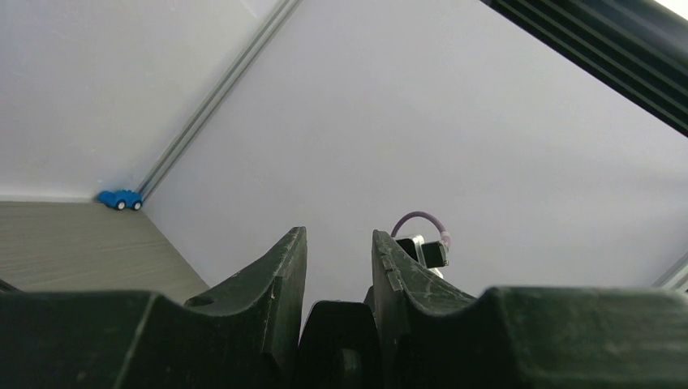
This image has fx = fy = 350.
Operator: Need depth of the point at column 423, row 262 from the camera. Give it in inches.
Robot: 11.7 inches.
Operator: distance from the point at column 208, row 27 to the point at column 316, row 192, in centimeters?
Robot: 43.8 centimeters.
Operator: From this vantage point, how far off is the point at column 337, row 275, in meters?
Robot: 0.811 meters.
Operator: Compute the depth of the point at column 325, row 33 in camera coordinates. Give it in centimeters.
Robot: 86.1 centimeters.
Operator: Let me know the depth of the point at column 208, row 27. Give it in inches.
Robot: 30.1 inches.
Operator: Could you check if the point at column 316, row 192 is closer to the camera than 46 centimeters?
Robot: No.
